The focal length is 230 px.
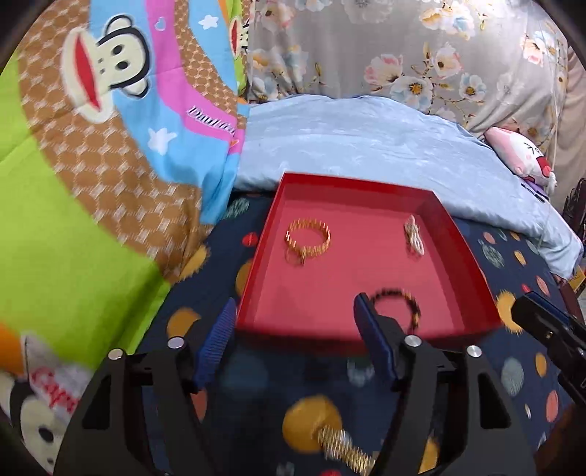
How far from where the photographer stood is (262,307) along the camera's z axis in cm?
21.1

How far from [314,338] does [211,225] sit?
0.23 m

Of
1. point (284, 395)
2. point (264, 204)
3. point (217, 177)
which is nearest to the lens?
point (284, 395)

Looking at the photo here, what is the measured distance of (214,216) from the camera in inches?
12.42

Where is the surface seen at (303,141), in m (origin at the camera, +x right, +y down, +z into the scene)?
(0.020, -0.203, 0.447)

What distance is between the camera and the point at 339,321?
200 mm

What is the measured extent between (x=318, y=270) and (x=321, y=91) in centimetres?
98.2

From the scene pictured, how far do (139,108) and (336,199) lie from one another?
0.35 metres

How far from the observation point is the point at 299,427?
0.13 meters

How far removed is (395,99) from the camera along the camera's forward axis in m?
0.85

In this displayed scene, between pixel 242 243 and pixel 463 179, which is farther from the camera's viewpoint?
pixel 463 179

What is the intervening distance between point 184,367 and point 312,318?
0.15 metres

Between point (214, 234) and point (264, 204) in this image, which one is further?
point (264, 204)

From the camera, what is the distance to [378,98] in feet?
2.80

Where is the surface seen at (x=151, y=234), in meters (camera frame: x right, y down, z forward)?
(-0.160, -0.004, 0.218)

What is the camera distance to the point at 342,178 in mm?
315

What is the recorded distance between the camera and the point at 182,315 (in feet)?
0.64

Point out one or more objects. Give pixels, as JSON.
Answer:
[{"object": "gold coil bracelet", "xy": [344, 450]}]
